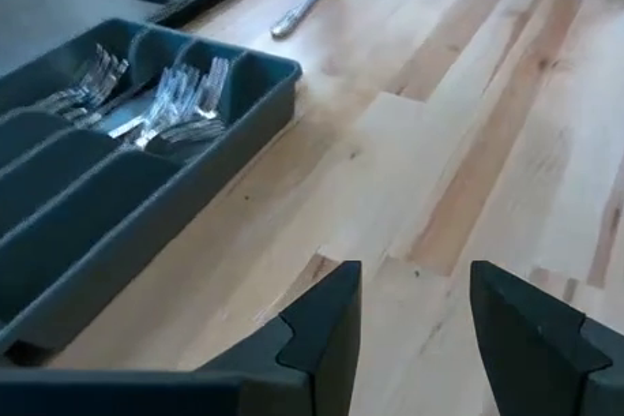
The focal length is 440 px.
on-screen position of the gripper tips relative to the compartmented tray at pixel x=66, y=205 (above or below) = Below.
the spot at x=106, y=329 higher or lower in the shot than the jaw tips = Lower.
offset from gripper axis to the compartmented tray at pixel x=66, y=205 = 20.8 cm to the left / 4.0 cm down.
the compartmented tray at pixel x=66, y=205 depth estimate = 27.8 cm.
